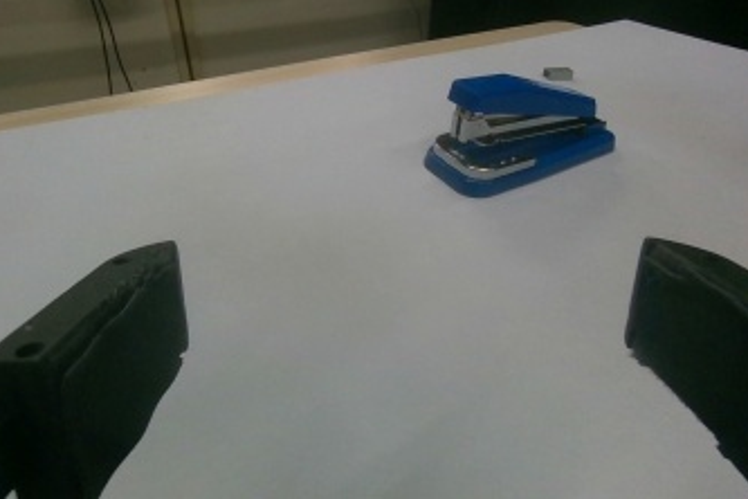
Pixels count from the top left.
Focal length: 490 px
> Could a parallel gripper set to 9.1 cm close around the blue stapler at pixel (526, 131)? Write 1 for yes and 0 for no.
1
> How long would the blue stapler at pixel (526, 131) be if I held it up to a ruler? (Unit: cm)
It comes to about 11.4 cm.
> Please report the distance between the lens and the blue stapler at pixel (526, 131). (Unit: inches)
Looks like 12.0 in.
